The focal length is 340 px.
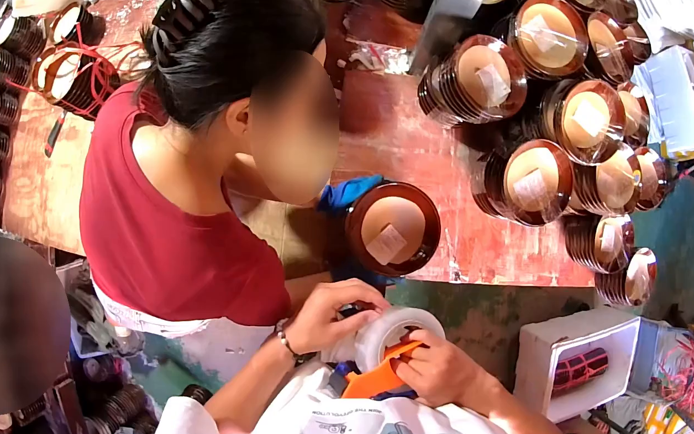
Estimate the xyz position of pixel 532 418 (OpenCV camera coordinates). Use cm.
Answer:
(27.9, 31.6, 39.6)

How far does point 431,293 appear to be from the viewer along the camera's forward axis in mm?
1531

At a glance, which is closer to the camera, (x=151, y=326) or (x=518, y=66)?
(x=518, y=66)

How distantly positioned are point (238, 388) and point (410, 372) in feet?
0.780

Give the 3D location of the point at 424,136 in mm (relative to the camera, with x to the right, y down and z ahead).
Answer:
(191, -200, 808)

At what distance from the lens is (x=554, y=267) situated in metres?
0.824

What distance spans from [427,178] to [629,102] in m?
0.562

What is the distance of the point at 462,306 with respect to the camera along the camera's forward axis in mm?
1575

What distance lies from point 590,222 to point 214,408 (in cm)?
89.8

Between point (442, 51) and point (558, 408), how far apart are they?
68.24 inches

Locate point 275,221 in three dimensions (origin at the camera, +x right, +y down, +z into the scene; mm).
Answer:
(-178, 12, 840)

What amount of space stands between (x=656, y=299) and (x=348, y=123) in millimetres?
2518

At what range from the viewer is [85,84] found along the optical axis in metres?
0.621

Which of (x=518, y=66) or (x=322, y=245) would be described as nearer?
(x=518, y=66)

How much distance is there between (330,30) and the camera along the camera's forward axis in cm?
83.8

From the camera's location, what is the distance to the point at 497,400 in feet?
1.318

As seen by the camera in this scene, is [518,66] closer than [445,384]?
No

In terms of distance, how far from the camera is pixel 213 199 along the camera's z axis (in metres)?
0.392

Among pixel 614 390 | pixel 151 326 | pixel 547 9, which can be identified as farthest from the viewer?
pixel 614 390

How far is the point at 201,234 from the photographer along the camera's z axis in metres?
0.352

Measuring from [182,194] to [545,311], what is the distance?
182.1 cm

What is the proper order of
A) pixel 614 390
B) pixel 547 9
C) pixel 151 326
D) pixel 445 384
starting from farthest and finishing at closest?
pixel 614 390
pixel 151 326
pixel 547 9
pixel 445 384

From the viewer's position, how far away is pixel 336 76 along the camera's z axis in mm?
843
